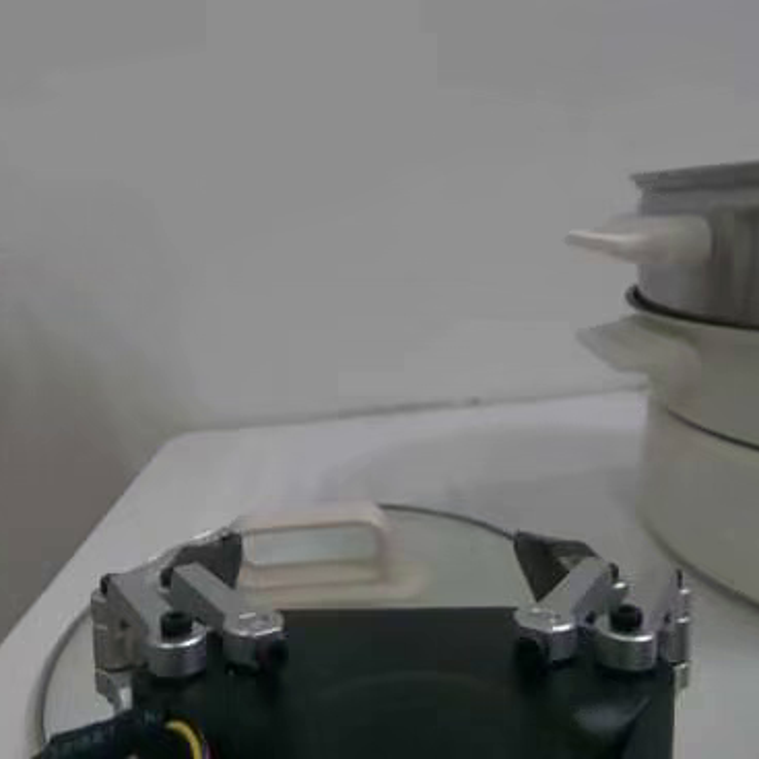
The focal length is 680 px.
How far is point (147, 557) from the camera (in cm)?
46.3
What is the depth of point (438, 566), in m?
0.412
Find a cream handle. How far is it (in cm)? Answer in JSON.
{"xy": [652, 240], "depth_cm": 32.5}
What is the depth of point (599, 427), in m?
0.621
